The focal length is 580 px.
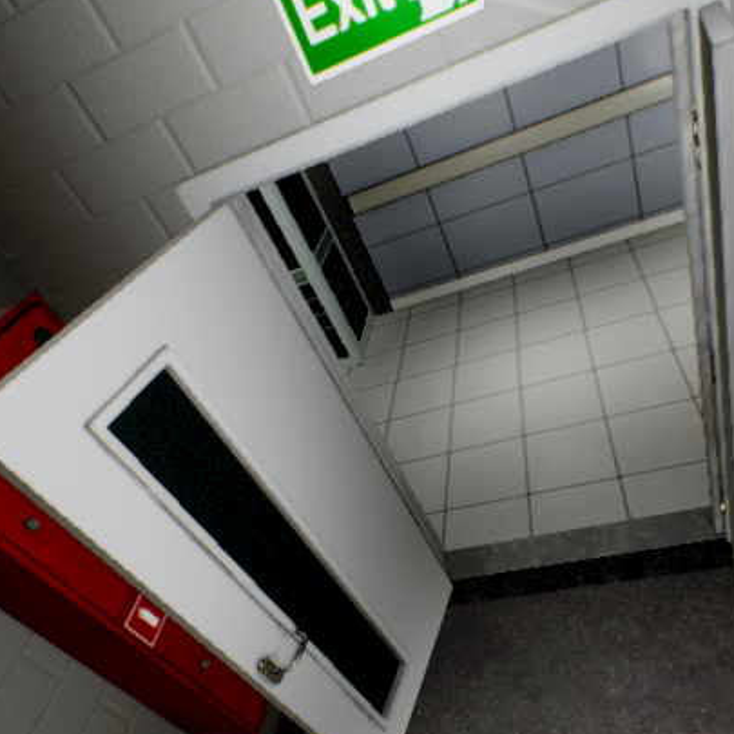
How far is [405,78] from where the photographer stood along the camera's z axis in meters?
1.65

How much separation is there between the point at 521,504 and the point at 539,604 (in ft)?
2.14

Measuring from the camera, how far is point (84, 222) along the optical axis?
2.05 metres

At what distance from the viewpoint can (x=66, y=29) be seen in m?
1.74

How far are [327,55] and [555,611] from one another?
7.62ft

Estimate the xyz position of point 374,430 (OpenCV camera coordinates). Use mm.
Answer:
(42, 300, 2624)

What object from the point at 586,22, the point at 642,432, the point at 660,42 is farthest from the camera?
the point at 660,42

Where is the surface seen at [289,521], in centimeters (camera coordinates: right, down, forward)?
(-26, 53, 194)

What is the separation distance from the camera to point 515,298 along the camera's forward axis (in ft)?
16.3

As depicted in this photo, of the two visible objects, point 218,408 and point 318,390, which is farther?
point 318,390

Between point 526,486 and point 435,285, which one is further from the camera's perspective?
point 435,285

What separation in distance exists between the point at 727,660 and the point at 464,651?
1104mm

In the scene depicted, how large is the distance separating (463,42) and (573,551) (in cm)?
222

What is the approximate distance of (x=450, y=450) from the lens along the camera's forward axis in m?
3.74

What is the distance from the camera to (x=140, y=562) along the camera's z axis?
1468mm

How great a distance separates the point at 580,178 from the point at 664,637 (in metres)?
3.76

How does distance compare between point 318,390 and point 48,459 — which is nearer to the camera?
point 48,459

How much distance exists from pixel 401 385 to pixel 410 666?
98.3 inches

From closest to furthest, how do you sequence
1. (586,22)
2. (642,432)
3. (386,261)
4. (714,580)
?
1. (586,22)
2. (714,580)
3. (642,432)
4. (386,261)

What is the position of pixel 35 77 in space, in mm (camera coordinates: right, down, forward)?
(-896, -777, 1822)

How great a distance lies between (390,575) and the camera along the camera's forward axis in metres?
2.38

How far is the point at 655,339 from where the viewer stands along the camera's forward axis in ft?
12.3

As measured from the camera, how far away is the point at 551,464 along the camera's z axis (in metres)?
3.25
